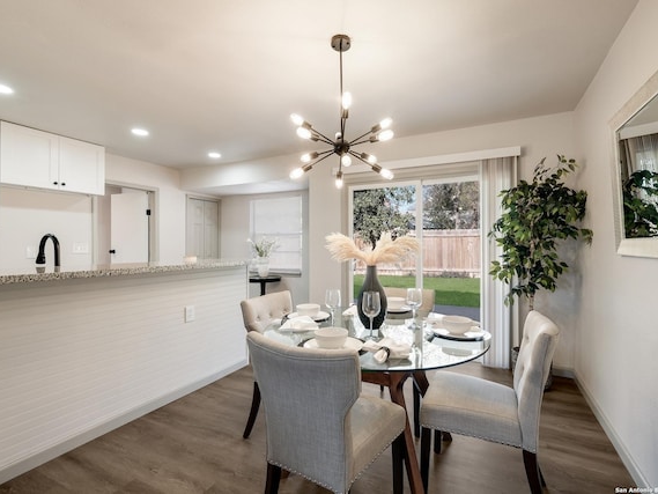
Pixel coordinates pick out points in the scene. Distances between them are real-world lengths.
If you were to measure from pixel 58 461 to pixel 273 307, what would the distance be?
4.98 feet

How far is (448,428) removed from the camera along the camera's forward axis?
63.2 inches

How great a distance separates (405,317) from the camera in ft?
7.90

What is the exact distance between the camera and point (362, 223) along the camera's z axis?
4.12 metres

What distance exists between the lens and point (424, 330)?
2.02 metres

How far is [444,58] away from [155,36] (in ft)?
5.90

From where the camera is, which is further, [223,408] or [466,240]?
[466,240]

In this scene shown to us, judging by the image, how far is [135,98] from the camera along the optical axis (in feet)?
9.56

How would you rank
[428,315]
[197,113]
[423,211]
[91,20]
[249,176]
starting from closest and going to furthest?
1. [91,20]
2. [428,315]
3. [197,113]
4. [423,211]
5. [249,176]

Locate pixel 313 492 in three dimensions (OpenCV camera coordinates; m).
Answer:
(-0.07, 1.24, 1.71)

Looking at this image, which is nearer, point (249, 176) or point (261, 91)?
point (261, 91)

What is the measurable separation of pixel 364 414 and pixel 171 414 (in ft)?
5.78

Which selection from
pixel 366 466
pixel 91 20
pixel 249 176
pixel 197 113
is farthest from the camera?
pixel 249 176

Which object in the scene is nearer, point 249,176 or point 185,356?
point 185,356

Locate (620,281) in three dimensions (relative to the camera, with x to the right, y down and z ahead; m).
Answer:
(1.74, 0.21, 1.93)

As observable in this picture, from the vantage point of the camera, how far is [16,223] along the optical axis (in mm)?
3865

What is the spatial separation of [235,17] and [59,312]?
200 cm

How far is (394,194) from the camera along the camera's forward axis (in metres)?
3.95

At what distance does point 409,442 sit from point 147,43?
107 inches

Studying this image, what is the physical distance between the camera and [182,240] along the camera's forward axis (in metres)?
5.42

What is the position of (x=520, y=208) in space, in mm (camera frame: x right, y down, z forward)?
(1678, -332, 2857)

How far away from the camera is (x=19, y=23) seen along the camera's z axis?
1.96 metres

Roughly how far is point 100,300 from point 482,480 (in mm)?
2553
